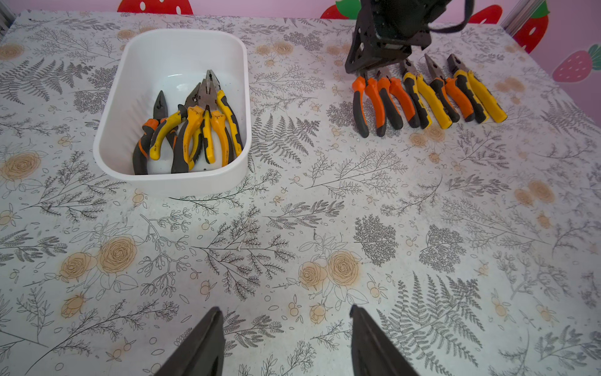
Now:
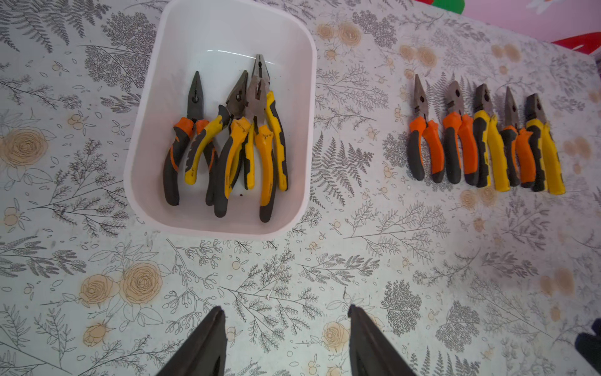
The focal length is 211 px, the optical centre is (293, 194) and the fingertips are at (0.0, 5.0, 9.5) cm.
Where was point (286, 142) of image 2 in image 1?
[238, 122]
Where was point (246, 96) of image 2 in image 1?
[198, 93]
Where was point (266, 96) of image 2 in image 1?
[216, 92]
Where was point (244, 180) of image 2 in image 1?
[204, 154]
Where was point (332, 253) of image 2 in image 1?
[296, 202]
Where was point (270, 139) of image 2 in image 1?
[223, 120]
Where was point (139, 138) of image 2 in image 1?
[103, 131]
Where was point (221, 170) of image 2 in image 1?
[179, 142]
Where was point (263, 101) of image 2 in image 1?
[213, 95]
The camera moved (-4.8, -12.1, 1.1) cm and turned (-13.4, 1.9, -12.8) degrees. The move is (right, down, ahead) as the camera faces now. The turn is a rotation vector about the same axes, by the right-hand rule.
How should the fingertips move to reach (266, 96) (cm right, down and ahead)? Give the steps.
In image 1: (216, 92)
Lens distortion: small
Corrected for the turn = (216, 92) rotated by (13.4, -1.9, 12.8) degrees = (229, 1)
Parallax in y = 1 - 96 = -95 px
Pixels from centre = 1 - 194 = -193 px
Depth = (focal length * move down - pixels from centre * move ahead) / parallax = (211 * (-12.1) - (-193) * 1.1) / (-95) = (-2553.1 - (-212.3)) / (-95) = -2340.8 / (-95) = 24.6 cm
Right of the camera: about -3.2 cm
Down from the camera: about -10.8 cm
Offset = (right, down, depth) - fingertips = (-3.2, -10.8, 24.6) - (0.0, 5.0, 9.5) = (-3.2, -15.8, 15.1) cm
Between the fingers? no
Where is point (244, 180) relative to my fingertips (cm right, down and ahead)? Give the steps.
In image 1: (204, 154)
Lens distortion: small
Corrected for the turn = (204, 154) rotated by (13.4, -1.9, 12.8) degrees = (205, 76)
Parallax in y = 76 - 180 = -104 px
Pixels from centre = 76 - 194 = -118 px
Depth = (focal length * move down - pixels from centre * move ahead) / parallax = (211 * (-12.1) - (-118) * 1.1) / (-104) = (-2553.1 - (-129.8)) / (-104) = -2423.3 / (-104) = 23.3 cm
Right of the camera = (x - centre x) * depth / focal length = (244 - 293) * 23.3 / 211 = -5.4 cm
Down from the camera = (y - centre y) * depth / focal length = (180 - 194) * 23.3 / 211 = -1.5 cm
Offset = (right, down, depth) - fingertips = (-5.4, -1.5, 23.3) - (0.0, 5.0, 9.5) = (-5.4, -6.5, 13.8) cm
Between the fingers? no
